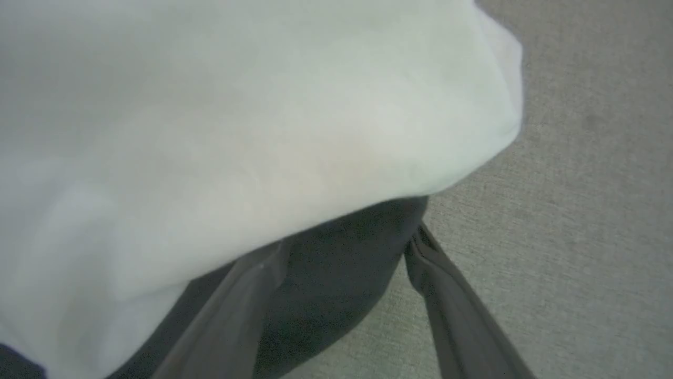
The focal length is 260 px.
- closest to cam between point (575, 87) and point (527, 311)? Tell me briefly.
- Point (527, 311), by the look of it.
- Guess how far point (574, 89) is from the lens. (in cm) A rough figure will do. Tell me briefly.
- Somewhere near 13 centimetres.
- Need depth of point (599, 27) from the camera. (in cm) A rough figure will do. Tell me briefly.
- Roughly 15 centimetres.
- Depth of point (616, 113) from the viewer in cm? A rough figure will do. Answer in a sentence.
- I'd estimate 13 centimetres.
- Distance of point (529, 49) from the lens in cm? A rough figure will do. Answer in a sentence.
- The depth is 13 centimetres.
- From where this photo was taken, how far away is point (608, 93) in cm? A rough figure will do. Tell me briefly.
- Looks like 13 centimetres.
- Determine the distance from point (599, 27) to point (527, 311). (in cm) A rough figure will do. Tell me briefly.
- 17 centimetres or so.
